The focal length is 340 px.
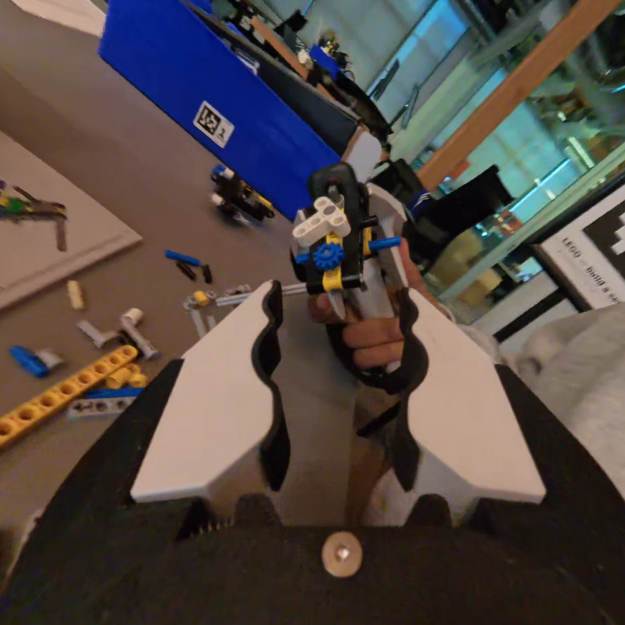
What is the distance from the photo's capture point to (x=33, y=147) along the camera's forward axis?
0.815 ft

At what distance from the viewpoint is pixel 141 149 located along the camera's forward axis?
335mm

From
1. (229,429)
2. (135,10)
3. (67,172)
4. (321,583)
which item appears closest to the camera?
(321,583)

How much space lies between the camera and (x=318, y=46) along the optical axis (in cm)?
219.9

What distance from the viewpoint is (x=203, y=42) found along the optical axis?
0.373 metres

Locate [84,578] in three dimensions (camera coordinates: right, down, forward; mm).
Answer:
(-33, 40, 54)

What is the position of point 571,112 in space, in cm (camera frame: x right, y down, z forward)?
(339.9, -259.8, 418.5)

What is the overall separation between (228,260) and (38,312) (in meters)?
0.151

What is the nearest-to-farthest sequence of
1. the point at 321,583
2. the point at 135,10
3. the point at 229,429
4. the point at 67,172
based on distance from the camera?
the point at 321,583 → the point at 229,429 → the point at 67,172 → the point at 135,10

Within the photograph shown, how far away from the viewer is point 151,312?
0.217m

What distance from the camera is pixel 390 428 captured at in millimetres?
303

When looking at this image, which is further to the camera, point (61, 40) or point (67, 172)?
point (61, 40)

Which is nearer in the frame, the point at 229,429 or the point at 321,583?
the point at 321,583

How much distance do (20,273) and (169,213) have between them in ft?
0.445

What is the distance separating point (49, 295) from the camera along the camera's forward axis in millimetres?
185

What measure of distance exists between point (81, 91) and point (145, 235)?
0.596 ft

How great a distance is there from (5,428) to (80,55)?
1.336 feet

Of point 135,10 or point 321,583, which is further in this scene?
point 135,10

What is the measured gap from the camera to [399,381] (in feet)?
0.837

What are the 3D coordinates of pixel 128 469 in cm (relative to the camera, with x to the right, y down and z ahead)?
(-3.4, 3.0, 6.9)

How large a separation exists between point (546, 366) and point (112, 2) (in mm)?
555

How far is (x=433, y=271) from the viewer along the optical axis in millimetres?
4503
